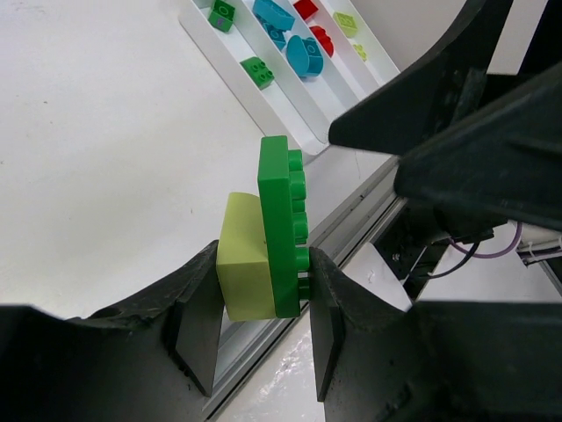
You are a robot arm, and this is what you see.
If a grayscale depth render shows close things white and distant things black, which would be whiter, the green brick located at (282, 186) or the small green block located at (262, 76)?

the green brick

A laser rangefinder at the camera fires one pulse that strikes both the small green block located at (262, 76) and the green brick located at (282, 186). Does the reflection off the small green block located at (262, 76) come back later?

yes

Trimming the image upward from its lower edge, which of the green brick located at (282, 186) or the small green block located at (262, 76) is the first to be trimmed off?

the green brick

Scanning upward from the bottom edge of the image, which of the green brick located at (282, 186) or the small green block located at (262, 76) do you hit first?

the green brick

